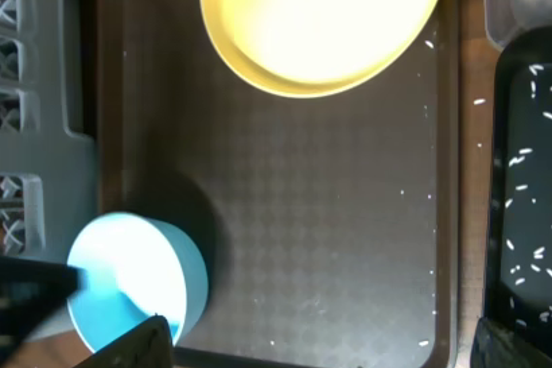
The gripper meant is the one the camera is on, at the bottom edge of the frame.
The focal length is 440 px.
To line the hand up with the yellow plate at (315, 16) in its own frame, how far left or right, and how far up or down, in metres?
left by 0.002 and up by 0.057
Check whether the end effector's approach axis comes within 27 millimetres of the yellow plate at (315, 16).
No.
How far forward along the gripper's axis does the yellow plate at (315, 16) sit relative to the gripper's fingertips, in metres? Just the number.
0.273
